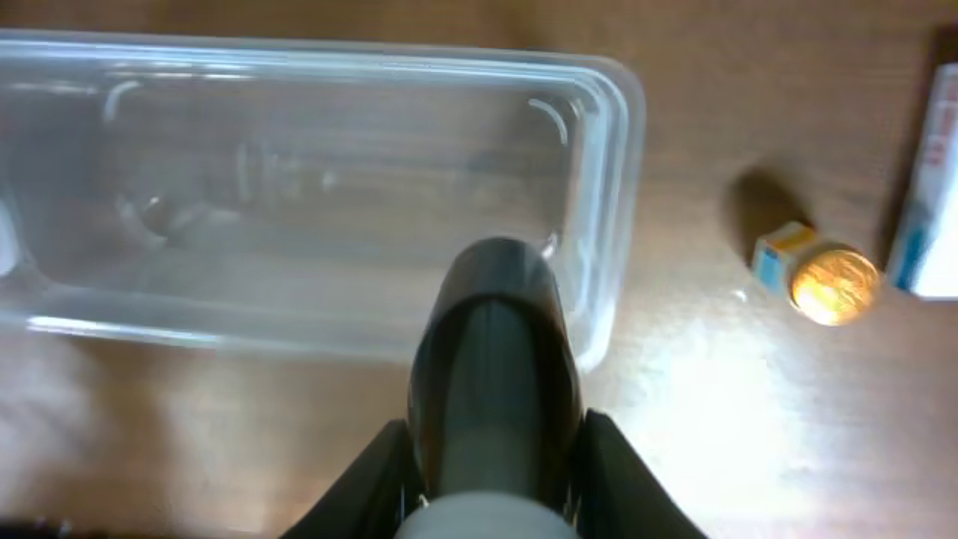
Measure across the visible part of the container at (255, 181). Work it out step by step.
Actual span ≈ 20.1 cm
Edges: (309, 349), (323, 43)
Apparent span = √((323 − 309)² + (349 − 43)²) = 306 px
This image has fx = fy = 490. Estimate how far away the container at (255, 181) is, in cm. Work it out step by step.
Distance = focal length × actual span ÷ apparent span = 490 × 20.1 ÷ 306 = 32.2 cm
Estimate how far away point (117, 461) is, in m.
0.393
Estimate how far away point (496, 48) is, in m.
0.272
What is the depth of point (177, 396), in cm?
36.7
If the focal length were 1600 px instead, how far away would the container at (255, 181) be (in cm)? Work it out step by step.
Distance = focal length × actual span ÷ apparent span = 1600 × 20.1 ÷ 306 = 105.1 cm
